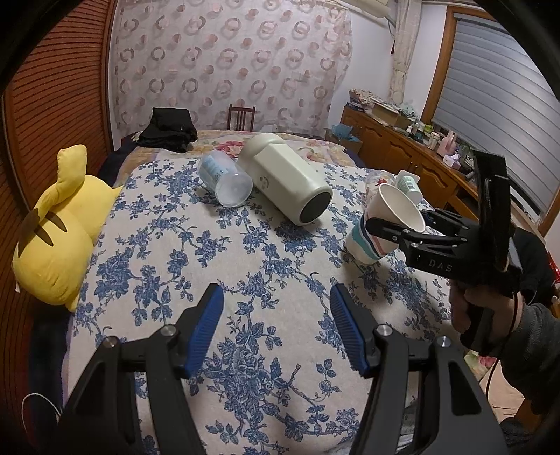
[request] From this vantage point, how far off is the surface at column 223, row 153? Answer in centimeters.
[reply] 31
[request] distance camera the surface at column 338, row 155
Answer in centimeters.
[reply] 129
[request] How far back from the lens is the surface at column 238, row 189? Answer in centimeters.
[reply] 29
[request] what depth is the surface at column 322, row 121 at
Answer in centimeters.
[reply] 201
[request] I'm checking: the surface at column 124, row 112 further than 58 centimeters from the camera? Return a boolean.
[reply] true
